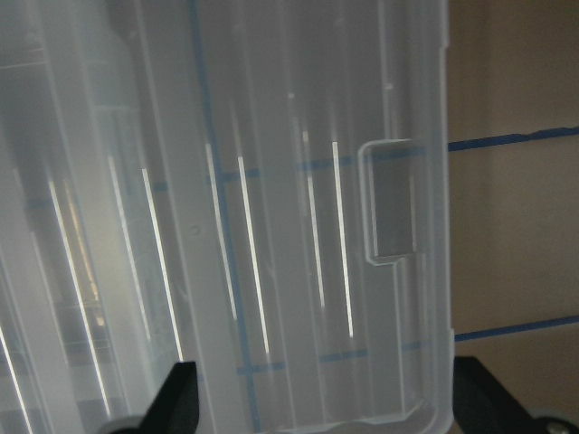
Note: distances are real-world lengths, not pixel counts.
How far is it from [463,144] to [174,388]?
43.1 cm

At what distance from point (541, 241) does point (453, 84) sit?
8.55 inches

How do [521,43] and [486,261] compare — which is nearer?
[521,43]

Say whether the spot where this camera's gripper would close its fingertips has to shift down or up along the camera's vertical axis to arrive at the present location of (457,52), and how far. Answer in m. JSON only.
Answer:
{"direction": "up", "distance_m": 0.231}

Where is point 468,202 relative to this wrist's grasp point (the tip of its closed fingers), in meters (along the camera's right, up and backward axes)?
(0.191, 0.074, -0.324)

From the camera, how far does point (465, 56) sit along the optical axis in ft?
1.46

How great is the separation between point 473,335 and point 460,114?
27.2 centimetres

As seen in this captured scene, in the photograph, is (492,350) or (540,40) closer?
(540,40)

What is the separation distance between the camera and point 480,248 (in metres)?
0.50

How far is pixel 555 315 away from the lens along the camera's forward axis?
1.723ft

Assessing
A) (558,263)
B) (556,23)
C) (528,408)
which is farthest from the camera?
(528,408)

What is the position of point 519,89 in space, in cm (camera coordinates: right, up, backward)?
(24.9, 13.9, -45.7)

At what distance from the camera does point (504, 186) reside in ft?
1.58

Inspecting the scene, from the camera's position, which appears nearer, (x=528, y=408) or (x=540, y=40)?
(x=540, y=40)

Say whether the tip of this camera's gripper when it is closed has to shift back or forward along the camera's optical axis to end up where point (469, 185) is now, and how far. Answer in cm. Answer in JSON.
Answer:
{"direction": "forward", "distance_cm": 31.9}

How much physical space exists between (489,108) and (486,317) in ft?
0.83

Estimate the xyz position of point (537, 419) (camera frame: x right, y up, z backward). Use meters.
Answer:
(0.062, -0.051, -0.106)

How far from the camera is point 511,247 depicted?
1.640 feet

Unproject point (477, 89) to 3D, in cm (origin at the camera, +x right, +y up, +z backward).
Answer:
(20.1, 13.8, -45.5)

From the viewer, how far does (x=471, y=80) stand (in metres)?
0.45

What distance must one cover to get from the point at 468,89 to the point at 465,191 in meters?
0.11

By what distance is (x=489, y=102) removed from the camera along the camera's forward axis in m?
0.46

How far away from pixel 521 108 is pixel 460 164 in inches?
3.43

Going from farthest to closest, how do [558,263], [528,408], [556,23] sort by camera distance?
[528,408]
[558,263]
[556,23]

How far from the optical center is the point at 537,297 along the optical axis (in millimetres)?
517

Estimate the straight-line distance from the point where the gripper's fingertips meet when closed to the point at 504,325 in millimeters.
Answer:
451

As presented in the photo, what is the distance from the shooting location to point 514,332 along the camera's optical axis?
0.53m
